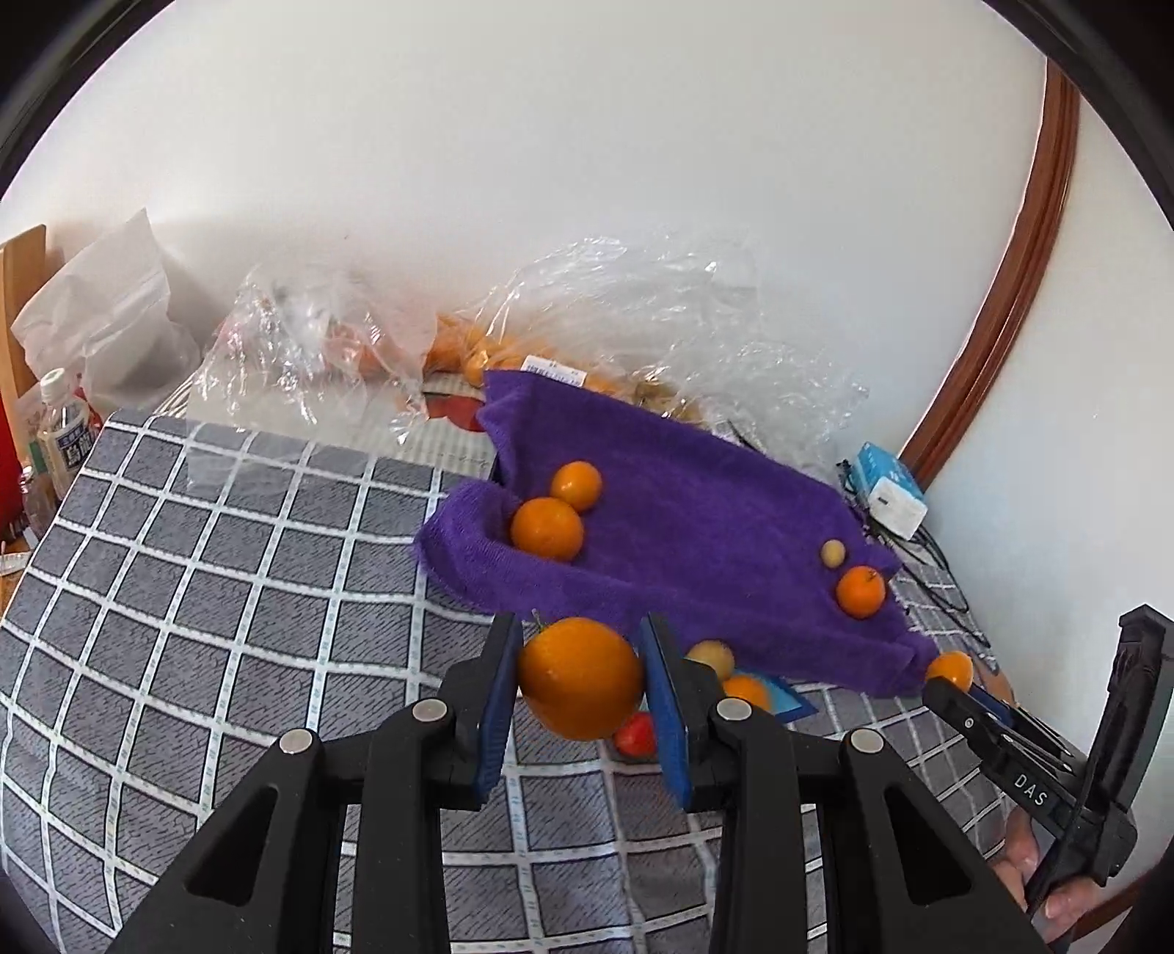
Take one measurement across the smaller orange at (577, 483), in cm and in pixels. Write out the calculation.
Physical size ≈ 3.1 cm
Edges: (557, 471), (598, 496)
Apparent size = √((598 - 557)² + (496 - 471)²) = 48 px
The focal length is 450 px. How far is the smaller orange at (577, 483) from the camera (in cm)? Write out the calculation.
Depth = focal length · physical size / apparent size = 450 · 3.1 / 48 = 29.1 cm
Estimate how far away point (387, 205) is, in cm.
35.0
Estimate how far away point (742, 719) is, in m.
0.074
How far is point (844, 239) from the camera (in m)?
0.411
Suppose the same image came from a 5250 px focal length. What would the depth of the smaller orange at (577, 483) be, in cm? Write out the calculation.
Depth = focal length · physical size / apparent size = 5250 · 3.1 / 48 = 339.1 cm
